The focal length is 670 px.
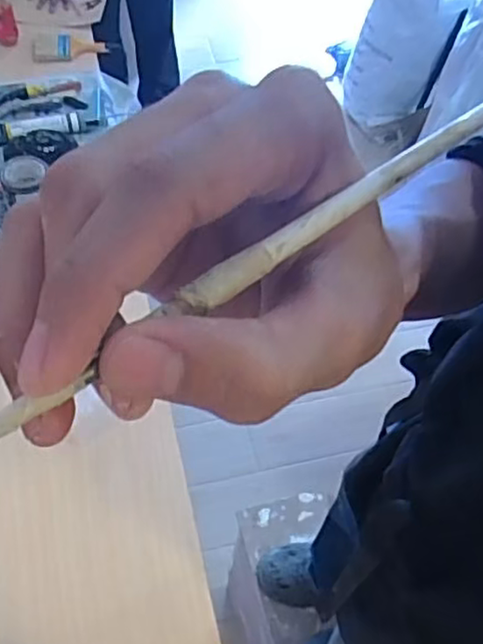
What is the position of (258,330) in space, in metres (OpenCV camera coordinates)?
(0.003, 0.002, 0.133)

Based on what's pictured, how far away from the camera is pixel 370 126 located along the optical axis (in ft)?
9.041

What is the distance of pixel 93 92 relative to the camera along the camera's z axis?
1690 mm

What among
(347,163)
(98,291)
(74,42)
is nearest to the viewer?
(98,291)

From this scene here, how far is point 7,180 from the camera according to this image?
53.63 inches

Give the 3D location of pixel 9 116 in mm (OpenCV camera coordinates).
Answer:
(-563, -500, 1604)

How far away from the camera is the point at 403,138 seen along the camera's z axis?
2.605m

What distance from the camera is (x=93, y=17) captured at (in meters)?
1.863

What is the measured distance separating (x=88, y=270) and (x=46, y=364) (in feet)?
0.061

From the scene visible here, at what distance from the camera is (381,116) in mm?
2708

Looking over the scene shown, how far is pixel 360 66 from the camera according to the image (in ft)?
8.571

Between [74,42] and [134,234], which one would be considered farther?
[74,42]

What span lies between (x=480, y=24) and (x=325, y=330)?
7.158ft

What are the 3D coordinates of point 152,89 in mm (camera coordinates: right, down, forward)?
(-346, -904, 2585)

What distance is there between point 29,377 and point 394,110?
9.127 feet

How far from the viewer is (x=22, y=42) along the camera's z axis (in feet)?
5.864

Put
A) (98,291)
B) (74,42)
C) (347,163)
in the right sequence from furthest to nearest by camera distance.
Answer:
(74,42) > (347,163) > (98,291)

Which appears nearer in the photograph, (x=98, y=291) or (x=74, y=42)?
(x=98, y=291)

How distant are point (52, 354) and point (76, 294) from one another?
12mm

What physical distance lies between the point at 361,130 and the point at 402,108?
18.9 centimetres

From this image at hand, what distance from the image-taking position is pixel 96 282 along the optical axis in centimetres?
12.0
